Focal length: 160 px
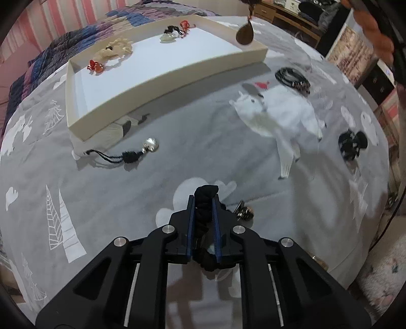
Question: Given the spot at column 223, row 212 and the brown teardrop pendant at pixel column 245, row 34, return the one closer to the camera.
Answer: spot at column 223, row 212

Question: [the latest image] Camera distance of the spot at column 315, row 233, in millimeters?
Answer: 127

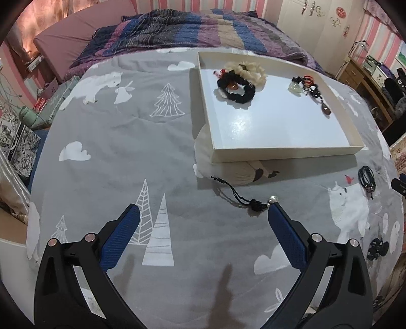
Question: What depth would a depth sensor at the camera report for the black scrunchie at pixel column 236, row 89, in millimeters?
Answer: 252

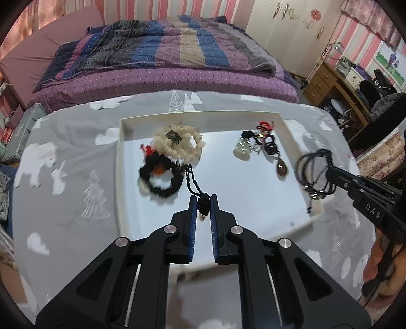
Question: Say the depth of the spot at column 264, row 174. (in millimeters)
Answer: 270

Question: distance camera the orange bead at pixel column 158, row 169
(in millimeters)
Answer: 230

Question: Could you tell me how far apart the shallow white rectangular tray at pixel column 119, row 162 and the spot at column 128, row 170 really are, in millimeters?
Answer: 24

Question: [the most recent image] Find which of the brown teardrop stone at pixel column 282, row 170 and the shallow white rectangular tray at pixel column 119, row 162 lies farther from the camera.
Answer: brown teardrop stone

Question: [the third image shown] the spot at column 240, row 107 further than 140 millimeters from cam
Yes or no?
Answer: yes

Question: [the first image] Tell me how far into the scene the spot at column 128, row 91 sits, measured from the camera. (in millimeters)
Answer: 140

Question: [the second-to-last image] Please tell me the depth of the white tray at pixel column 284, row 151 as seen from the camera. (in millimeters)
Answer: 177

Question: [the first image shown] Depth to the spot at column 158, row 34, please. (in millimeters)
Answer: 262

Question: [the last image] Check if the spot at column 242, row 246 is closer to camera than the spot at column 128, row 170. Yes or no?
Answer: yes

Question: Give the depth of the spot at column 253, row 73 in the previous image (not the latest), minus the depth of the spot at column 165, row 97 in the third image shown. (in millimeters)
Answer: -50

